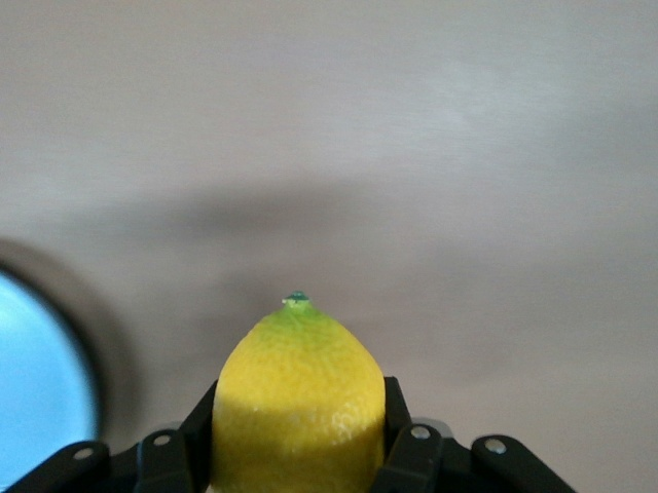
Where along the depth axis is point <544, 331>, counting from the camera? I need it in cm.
~24.3 cm
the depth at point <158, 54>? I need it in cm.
~22.1 cm
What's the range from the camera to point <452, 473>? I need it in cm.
~10.2 cm
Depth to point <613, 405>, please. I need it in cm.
~25.0 cm
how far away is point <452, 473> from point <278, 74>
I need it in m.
~0.205 m
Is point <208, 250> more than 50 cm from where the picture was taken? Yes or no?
No
